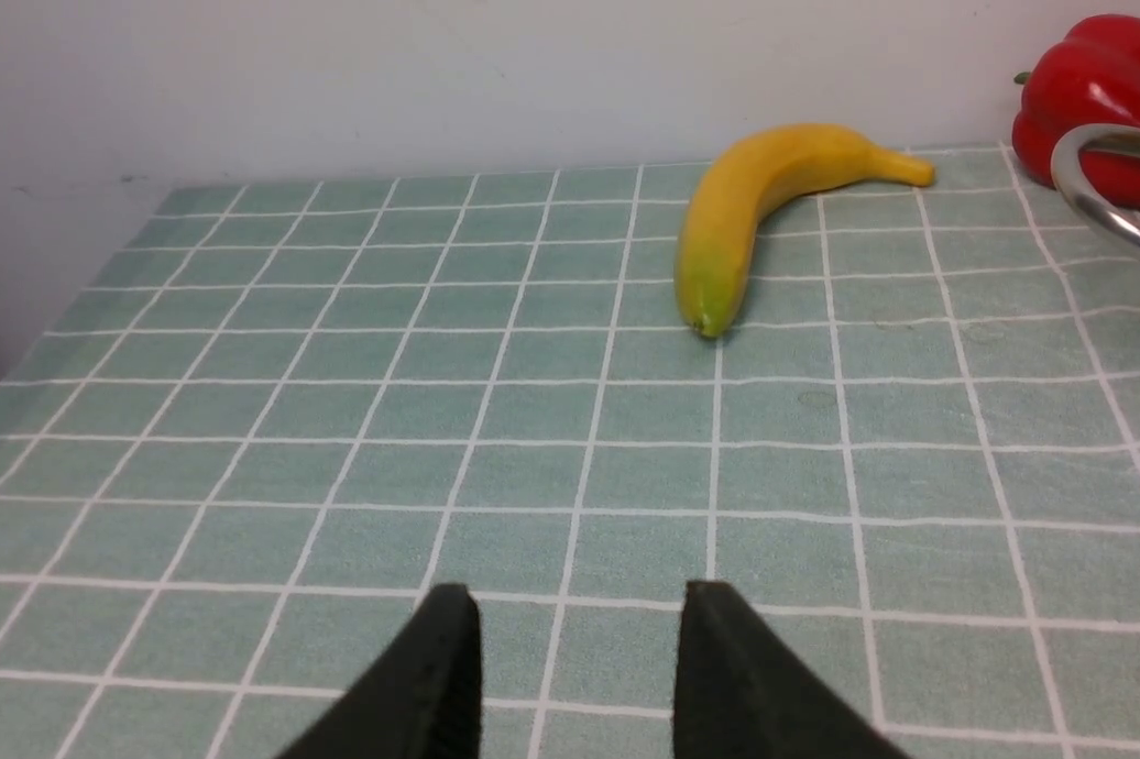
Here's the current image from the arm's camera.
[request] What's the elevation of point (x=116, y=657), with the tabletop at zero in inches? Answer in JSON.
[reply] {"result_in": 0.0}
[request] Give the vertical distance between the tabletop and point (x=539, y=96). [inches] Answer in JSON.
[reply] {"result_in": 1.7}
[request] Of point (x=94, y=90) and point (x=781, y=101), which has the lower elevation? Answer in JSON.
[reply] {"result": "point (x=781, y=101)"}
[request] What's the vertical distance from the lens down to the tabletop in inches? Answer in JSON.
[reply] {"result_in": 9.6}
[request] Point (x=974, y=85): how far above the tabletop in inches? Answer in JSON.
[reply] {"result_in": 1.3}
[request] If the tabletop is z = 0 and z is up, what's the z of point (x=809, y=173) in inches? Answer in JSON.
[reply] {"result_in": 0.7}
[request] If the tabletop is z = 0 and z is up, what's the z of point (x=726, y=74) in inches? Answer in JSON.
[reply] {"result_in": 1.9}
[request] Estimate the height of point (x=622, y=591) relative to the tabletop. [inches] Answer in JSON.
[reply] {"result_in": 0.0}
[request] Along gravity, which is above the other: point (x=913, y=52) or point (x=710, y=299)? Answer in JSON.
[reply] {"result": "point (x=913, y=52)"}
